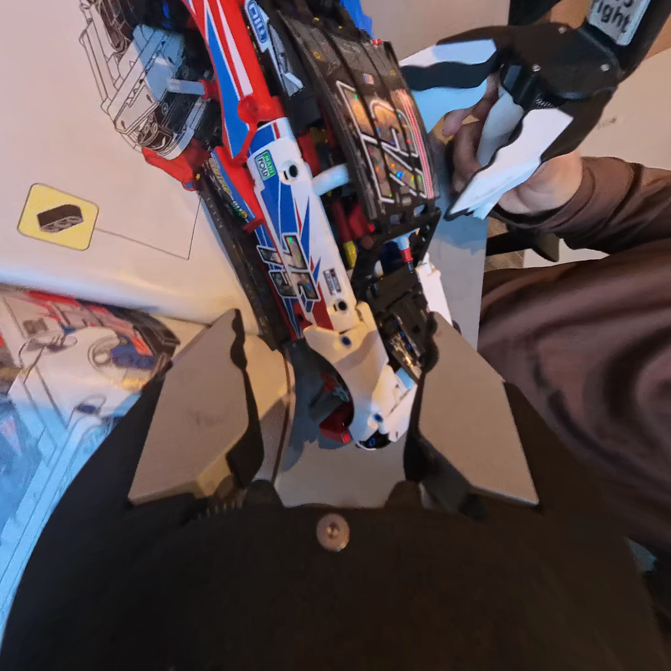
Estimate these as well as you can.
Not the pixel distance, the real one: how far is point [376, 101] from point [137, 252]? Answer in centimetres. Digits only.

12.6

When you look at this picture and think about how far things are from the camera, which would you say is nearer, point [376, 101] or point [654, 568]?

point [376, 101]

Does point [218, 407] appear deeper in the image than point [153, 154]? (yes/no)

no

